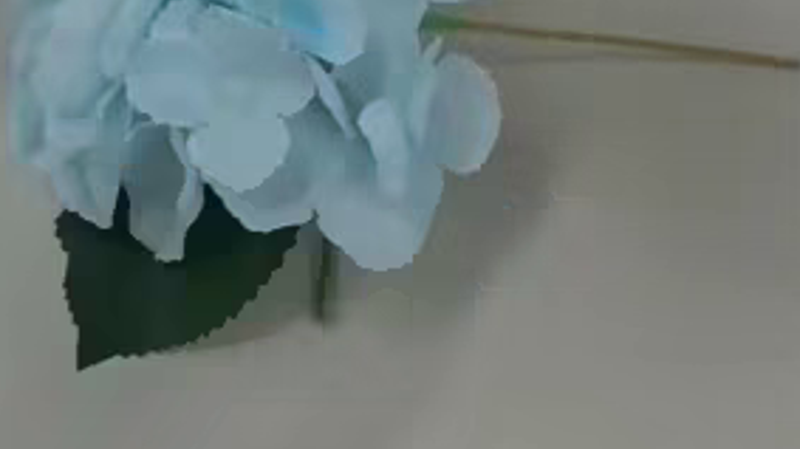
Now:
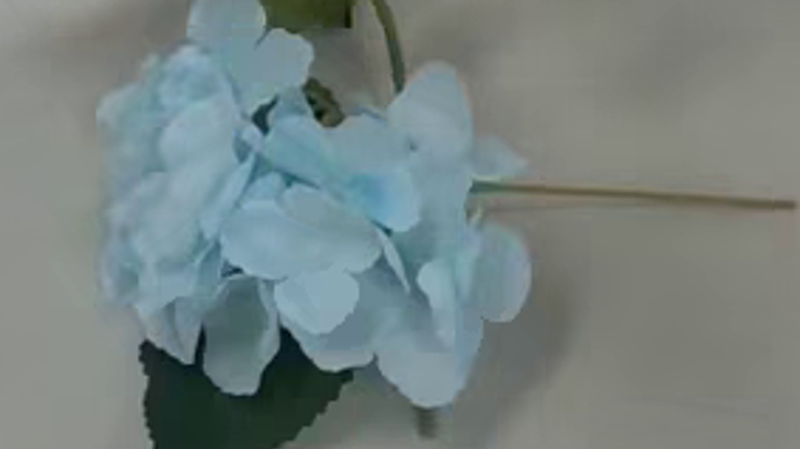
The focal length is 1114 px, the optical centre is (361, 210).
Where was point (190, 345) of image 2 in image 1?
[108, 208]
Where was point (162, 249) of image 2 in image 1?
[61, 94]
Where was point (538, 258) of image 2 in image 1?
[510, 108]
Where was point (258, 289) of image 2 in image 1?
[171, 139]
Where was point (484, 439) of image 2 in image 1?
[445, 312]
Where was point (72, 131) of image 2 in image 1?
out of view
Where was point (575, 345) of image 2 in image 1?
[551, 206]
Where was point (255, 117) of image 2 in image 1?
out of view
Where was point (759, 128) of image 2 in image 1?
out of view
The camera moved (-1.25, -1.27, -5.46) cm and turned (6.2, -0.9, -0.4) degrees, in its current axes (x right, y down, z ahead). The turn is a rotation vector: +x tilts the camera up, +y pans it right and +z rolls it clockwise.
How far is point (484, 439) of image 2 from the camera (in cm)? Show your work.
Match in image 1: (445, 312)
Lens distortion: small
Corrected for the turn = (445, 312) rotated by (-6.2, 0.9, 0.4) degrees = (463, 436)
Shift in x = 463 - 484 = -21 px
Pixels from centre = 463 - 361 = 102 px
Depth = (focal length * move right - pixels from centre * move ahead) / shift = (1114 * (-1.25) - 102 * (-5.46)) / (-21) = (-1392.5 - (-556.92)) / (-21) = -835.58 / (-21) = 39.8 cm
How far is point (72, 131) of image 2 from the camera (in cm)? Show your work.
Match in image 1: out of view, so can't triangulate
Estimated depth: about 44.0 cm
